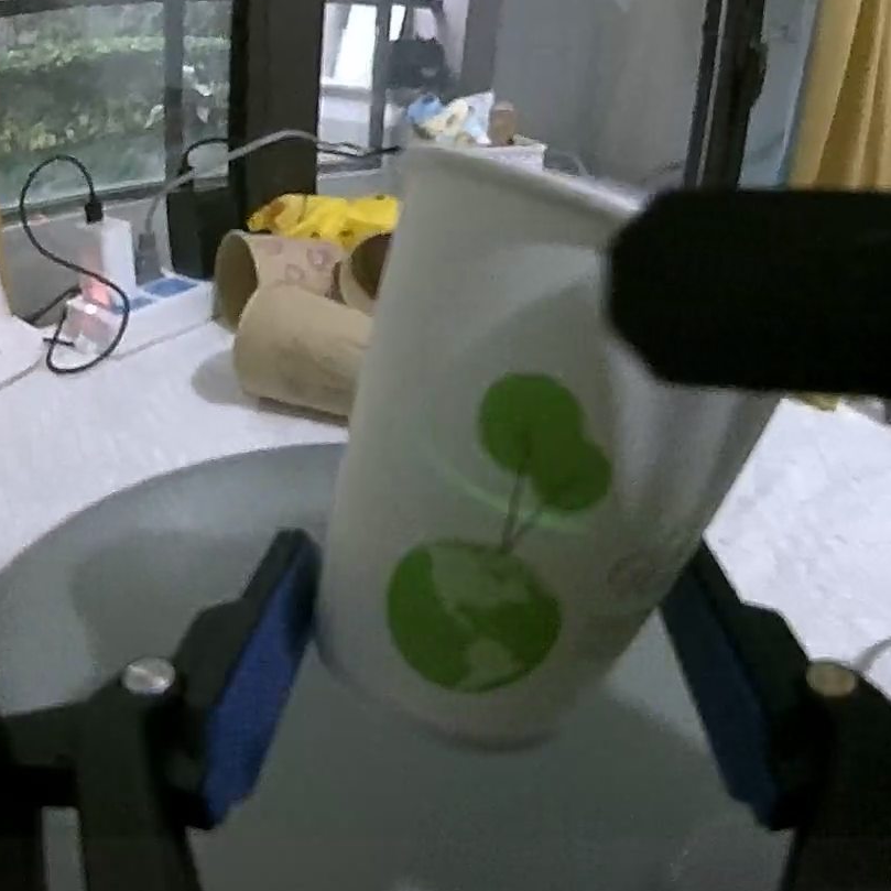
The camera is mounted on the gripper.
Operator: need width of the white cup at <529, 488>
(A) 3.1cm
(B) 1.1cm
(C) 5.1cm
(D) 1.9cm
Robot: (C)
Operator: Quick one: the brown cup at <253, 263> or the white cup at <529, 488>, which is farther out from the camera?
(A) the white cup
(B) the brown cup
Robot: (B)
